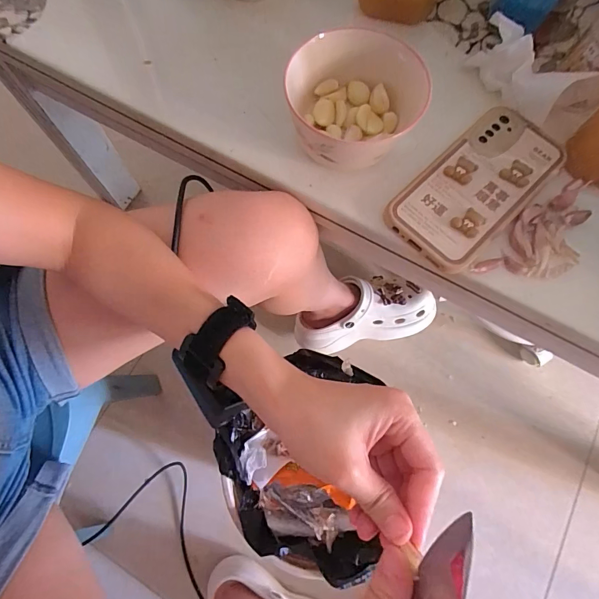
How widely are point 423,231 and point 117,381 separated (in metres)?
0.501

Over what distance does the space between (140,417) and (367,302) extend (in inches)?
18.91

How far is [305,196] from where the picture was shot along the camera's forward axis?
1.134 ft

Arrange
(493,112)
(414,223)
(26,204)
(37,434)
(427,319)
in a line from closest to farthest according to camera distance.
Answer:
1. (26,204)
2. (414,223)
3. (493,112)
4. (37,434)
5. (427,319)

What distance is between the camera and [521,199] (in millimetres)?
335

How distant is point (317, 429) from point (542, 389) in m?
0.719

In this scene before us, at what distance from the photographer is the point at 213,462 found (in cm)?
72.4

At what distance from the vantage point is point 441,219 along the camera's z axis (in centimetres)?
32.7

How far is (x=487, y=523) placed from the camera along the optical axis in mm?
726

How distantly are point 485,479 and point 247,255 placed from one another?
671 millimetres

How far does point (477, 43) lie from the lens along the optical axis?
396mm

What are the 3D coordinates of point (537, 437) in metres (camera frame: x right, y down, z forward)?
(0.427, 0.248, 0.770)

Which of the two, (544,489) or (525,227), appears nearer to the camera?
(525,227)

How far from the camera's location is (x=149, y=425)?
741 mm

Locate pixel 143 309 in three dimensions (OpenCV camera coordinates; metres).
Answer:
(-0.116, 0.007, 0.279)

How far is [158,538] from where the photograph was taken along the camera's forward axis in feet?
2.272

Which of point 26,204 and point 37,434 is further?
point 37,434

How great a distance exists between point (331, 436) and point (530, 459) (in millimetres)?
697

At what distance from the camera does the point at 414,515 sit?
0.743 feet

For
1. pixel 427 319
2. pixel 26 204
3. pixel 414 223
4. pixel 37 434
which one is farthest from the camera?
pixel 427 319

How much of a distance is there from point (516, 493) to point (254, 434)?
51.9 cm

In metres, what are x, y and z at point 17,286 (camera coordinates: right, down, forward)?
(-0.261, -0.013, 0.337)

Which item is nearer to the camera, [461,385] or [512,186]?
[512,186]
